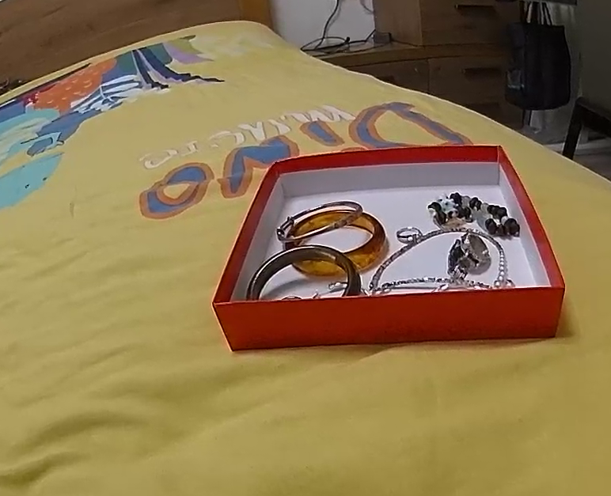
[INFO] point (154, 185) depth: 53.6cm
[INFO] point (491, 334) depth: 26.0cm
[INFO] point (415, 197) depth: 41.8cm
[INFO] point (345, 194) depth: 44.4cm
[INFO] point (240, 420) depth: 24.3cm
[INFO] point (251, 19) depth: 179.3cm
